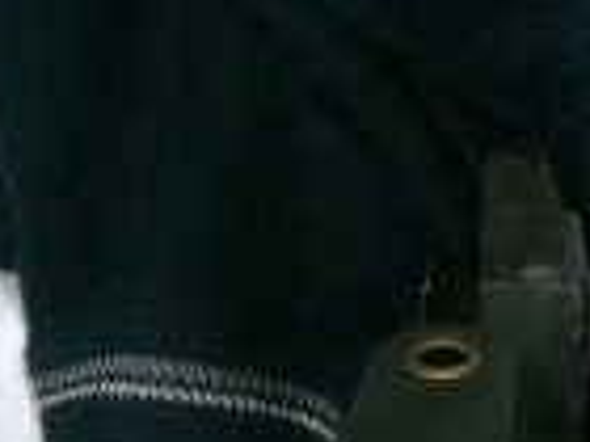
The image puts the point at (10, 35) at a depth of 0.212 m.
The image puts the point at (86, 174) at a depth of 0.214 m.
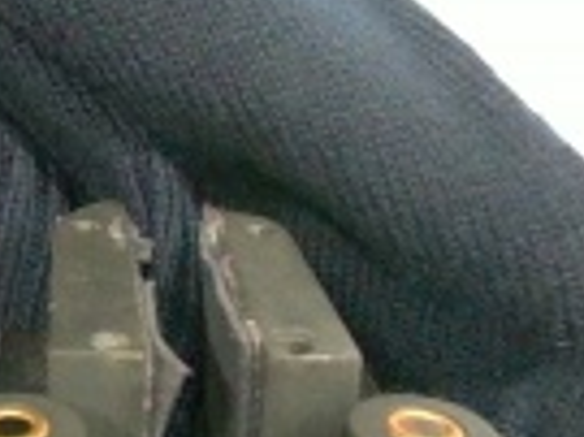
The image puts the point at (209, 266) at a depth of 0.098 m.
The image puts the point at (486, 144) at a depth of 0.122 m.
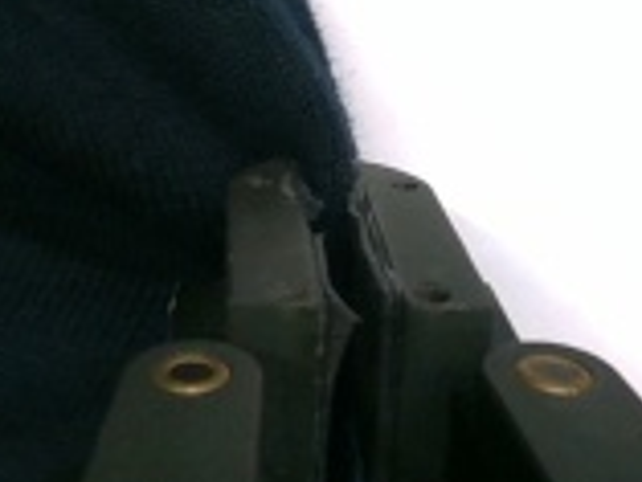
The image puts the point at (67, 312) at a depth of 0.131 m.
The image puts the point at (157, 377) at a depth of 0.072 m.
